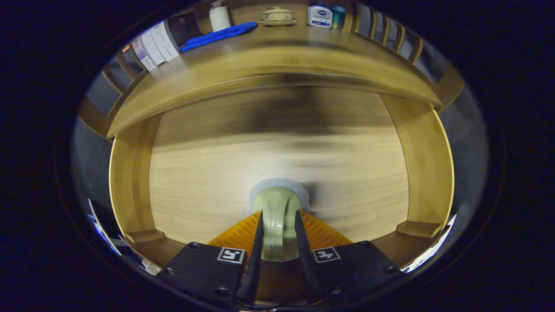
- What's the camera's distance to the open drawer at <208, 173>?
- Approximately 18.7 centimetres.
- Tell me the distance between the camera and the bench at <277, 65>.
- Its depth is about 9.2 centimetres.
- how far away is the pale green cup at <277, 214> from the camera in this shot
- It's about 11.8 centimetres away.
- how far is the open drawer at <208, 173> from the bench at <277, 65> in real life
- Straight line: 18.4 centimetres.
- depth of the point at <187, 93>
- It's about 9.0 centimetres away.
